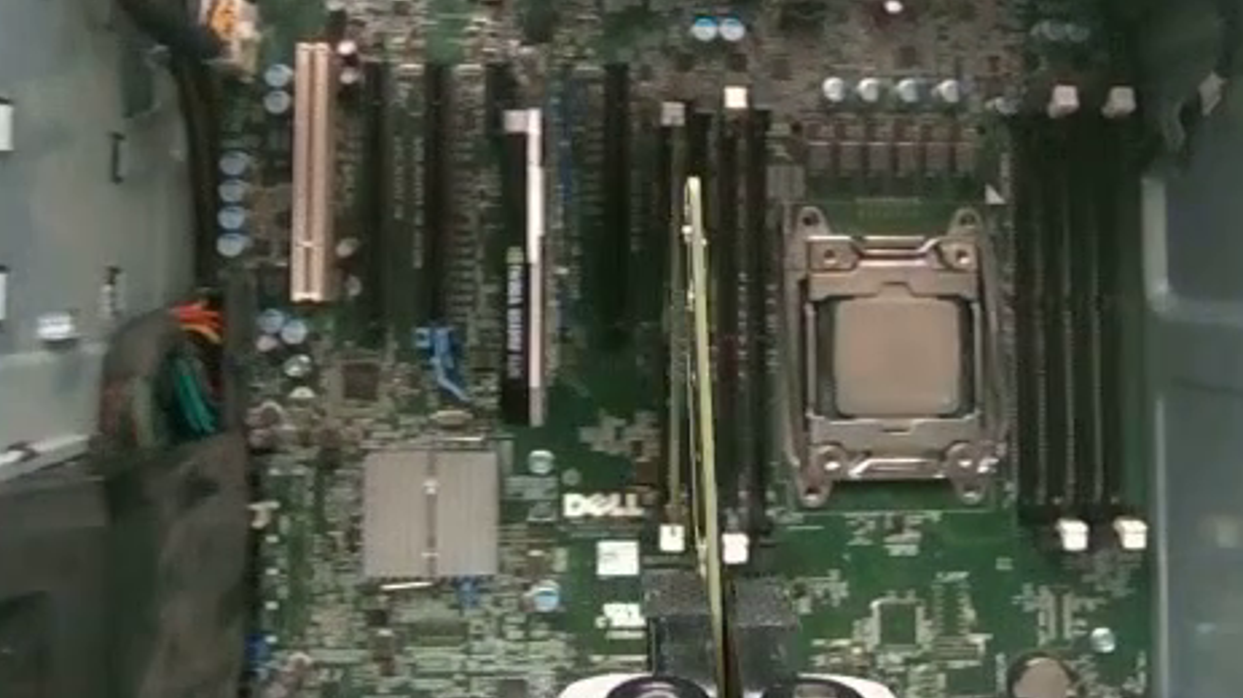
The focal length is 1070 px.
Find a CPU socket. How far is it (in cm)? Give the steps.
Pixel: (881, 310)
Edge pixels: (884, 237), (892, 479)
Size in the image = sqrt((892 - 884)^2 + (479 - 237)^2) = 242 px
Physical size ≈ 8.3 cm
Depth = focal length * physical size / size in the image = 1070 * 8.3 / 242 = 36.7 cm
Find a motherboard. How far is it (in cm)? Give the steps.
Pixel: (471, 135)
Edge pixels: (240, 364), (1124, 311)
Size in the image = sqrt((1124 - 240)^2 + (364 - 311)^2) = 886 px
Physical size ≈ 30.6 cm
Depth = focal length * physical size / size in the image = 1070 * 30.6 / 886 = 37.0 cm
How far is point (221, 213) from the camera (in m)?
0.355
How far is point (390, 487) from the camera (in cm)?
35.0
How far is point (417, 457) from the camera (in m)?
0.354
